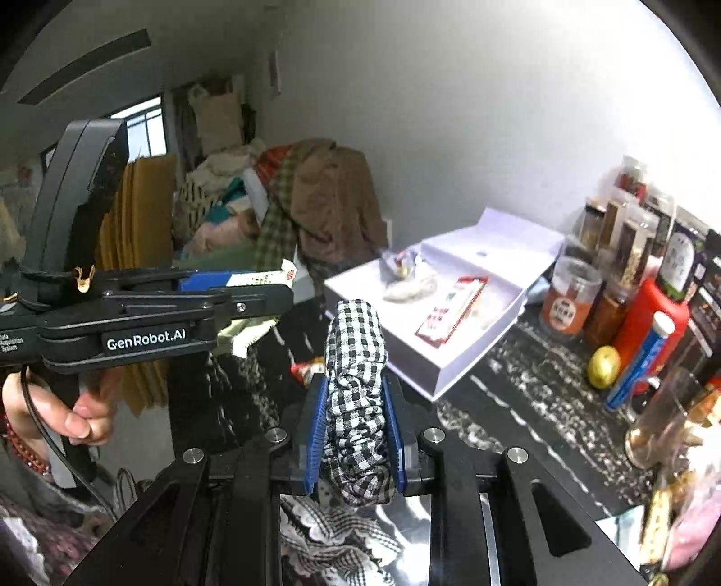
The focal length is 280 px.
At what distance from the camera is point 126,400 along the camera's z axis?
974mm

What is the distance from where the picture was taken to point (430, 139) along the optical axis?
2.318ft

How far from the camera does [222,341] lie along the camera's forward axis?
153 mm

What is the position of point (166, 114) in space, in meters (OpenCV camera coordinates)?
(-2.235, -2.288, 2.089)

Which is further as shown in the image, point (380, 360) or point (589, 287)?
point (589, 287)

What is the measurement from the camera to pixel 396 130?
0.81 metres

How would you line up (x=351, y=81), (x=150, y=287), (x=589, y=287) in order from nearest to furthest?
(x=150, y=287) → (x=589, y=287) → (x=351, y=81)

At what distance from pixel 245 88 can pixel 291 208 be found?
2750mm

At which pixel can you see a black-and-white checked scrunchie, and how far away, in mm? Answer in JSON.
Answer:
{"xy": [355, 360], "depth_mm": 113}

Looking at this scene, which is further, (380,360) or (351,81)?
(351,81)

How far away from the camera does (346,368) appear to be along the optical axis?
0.363ft

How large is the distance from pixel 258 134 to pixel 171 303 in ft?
9.58

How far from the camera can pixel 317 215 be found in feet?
2.85

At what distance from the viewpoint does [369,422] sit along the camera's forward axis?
94 millimetres

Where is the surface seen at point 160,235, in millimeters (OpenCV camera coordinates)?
(-856, -318, 966)

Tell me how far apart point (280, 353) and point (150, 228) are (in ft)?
2.90

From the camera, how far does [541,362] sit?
0.33 m

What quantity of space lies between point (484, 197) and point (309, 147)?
591 mm

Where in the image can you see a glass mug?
(663,414)
